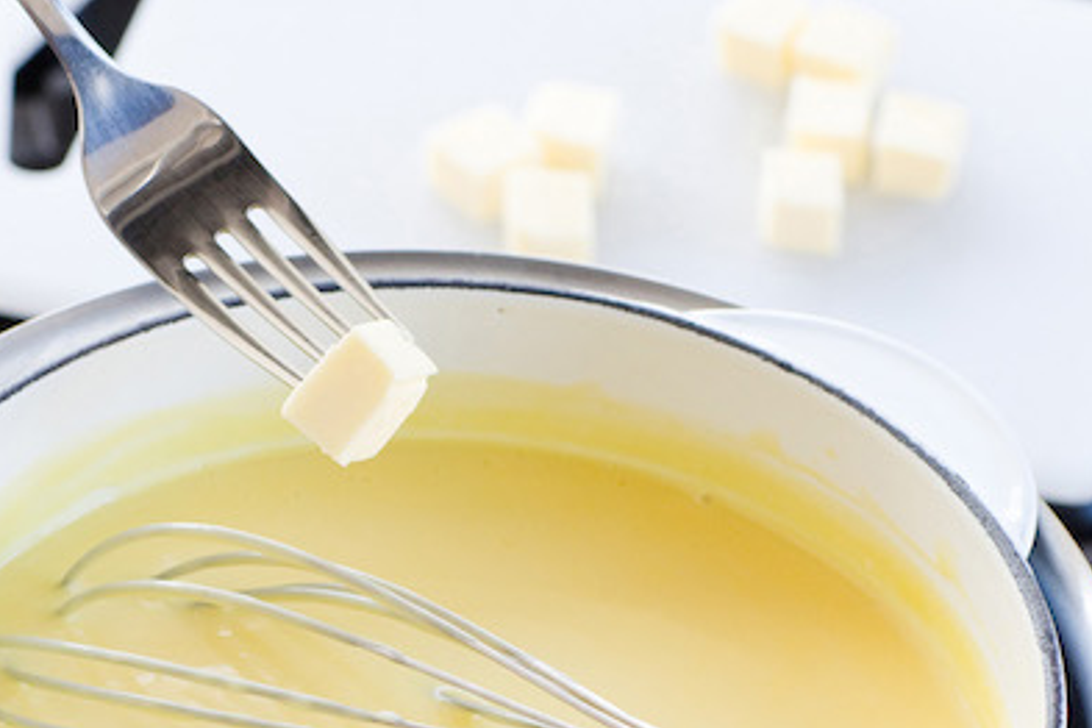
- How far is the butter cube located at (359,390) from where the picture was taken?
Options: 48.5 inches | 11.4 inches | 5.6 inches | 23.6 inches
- 23.6 inches
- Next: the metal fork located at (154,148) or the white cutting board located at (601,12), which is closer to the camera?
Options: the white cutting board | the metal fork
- the metal fork
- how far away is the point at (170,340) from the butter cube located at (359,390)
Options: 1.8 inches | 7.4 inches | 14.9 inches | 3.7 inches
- 1.8 inches
